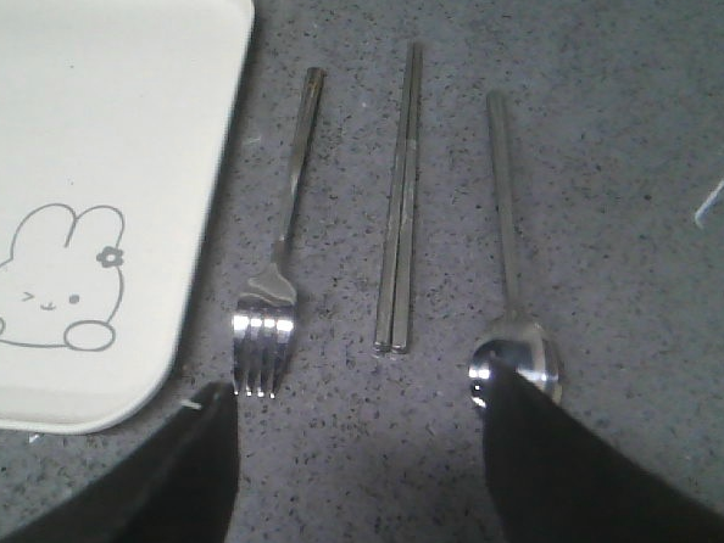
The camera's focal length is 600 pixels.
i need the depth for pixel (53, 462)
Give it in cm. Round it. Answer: 23cm
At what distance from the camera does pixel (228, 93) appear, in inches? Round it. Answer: 13in
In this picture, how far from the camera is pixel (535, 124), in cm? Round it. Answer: 32cm
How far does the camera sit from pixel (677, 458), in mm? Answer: 233mm
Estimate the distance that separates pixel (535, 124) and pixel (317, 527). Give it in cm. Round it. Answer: 22cm
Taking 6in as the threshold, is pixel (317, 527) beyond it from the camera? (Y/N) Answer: Y
